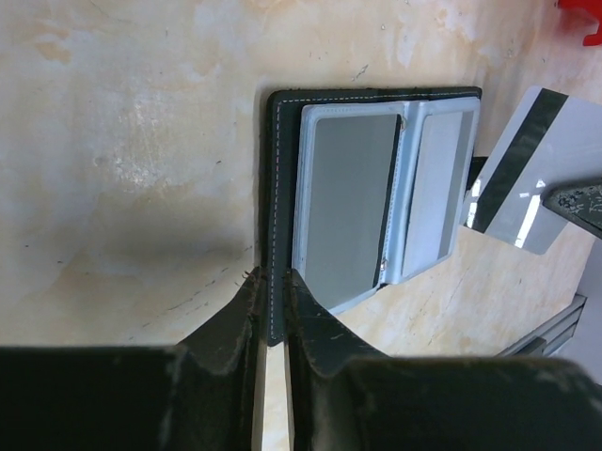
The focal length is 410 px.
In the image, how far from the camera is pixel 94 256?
11.3 centimetres

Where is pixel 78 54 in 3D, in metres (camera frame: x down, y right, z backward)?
(-0.042, -0.055, -0.096)

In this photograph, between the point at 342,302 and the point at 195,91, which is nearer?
the point at 195,91

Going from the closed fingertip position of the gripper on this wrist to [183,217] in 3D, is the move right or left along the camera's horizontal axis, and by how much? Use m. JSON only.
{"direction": "left", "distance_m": 0.028}

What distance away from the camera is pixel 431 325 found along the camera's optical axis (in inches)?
11.68

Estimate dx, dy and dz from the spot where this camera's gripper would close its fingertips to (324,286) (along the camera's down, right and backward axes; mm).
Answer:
(7, 20, -29)

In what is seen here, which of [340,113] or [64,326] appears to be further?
[340,113]

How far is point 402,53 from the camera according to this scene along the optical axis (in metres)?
0.183

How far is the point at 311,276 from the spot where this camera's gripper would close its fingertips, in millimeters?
25

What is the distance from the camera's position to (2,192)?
9.3 centimetres

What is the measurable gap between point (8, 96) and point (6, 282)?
47 millimetres

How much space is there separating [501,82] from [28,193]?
0.862 ft

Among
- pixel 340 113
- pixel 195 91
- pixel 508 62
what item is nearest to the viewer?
pixel 195 91

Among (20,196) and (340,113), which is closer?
(20,196)

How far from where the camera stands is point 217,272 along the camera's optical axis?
0.480 feet

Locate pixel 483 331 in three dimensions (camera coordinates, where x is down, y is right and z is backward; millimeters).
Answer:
(97, 167, -382)

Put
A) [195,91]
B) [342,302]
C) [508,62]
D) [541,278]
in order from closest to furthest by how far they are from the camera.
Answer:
[195,91]
[342,302]
[508,62]
[541,278]

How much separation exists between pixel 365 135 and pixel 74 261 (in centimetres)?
11.5

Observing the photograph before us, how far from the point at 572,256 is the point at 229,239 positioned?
54.6cm

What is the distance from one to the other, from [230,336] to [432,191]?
0.164m

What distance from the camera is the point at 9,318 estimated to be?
10.2 centimetres

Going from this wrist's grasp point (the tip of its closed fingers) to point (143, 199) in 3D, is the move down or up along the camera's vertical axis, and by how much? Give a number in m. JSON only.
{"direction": "up", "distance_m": 0.027}

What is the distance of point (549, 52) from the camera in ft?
0.968

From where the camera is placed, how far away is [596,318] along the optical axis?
27.41 inches

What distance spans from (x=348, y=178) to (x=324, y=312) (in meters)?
0.079

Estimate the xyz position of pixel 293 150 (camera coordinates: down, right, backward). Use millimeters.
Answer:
(-27, -3, -145)

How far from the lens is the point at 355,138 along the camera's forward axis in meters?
0.162
